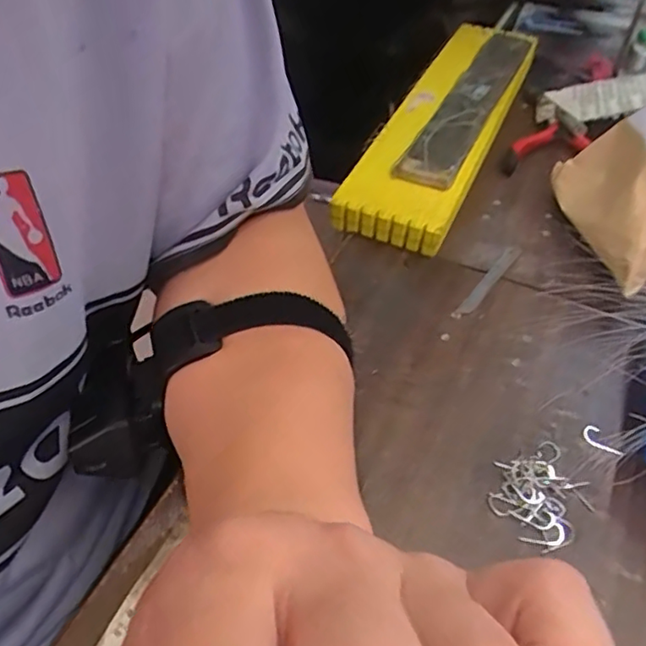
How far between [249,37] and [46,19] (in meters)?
0.101

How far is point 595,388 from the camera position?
0.335 metres

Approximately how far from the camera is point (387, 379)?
34.8 centimetres

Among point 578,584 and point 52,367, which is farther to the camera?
point 52,367

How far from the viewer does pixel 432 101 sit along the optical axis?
518 millimetres

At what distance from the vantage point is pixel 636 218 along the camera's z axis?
364 millimetres

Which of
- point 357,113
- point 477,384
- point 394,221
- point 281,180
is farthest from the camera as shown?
point 357,113

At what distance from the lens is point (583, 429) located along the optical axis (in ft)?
1.078

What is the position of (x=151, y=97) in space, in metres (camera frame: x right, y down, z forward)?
(-0.071, -0.093, 0.252)

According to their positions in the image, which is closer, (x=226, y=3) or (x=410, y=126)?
(x=226, y=3)

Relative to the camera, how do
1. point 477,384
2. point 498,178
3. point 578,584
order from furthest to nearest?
point 498,178 → point 477,384 → point 578,584

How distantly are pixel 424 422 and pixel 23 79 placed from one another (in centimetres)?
24.1

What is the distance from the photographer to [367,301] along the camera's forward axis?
0.398 metres

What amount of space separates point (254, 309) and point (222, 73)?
0.354 ft

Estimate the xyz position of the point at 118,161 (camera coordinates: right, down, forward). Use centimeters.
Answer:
(-8.8, -6.9, 26.1)

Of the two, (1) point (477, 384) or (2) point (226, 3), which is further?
(1) point (477, 384)

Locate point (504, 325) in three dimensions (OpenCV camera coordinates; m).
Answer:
(0.112, 0.002, 0.375)

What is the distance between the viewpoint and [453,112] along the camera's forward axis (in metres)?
0.515

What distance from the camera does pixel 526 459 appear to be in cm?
31.3

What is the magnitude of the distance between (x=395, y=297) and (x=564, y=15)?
18.92 inches

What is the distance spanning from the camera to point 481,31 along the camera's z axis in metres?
0.613

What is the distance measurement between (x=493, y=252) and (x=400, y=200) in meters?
0.077

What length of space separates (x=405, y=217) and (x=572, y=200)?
131 mm
